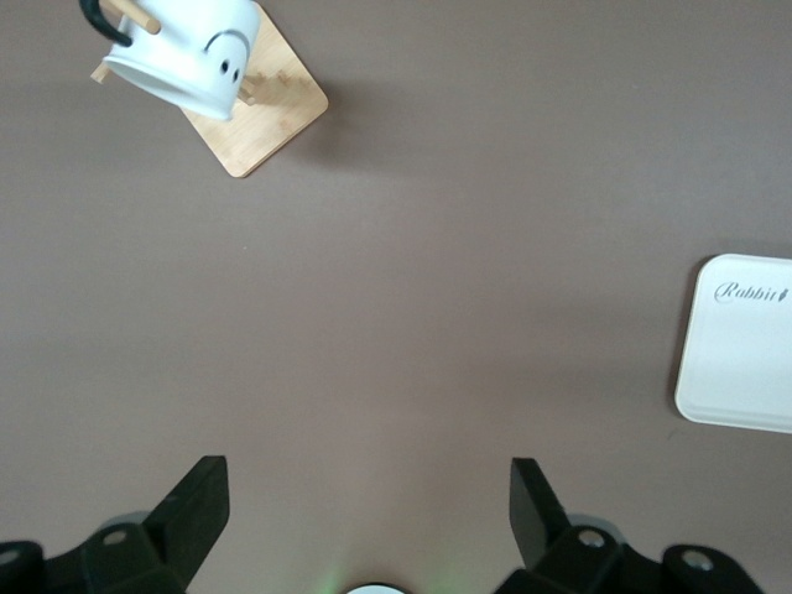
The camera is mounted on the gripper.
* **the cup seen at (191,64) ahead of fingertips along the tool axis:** 7.7 in
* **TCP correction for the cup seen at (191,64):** left: 5.5 in; up: 8.5 in
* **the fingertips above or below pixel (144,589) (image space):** above
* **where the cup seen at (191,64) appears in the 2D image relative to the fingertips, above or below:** above
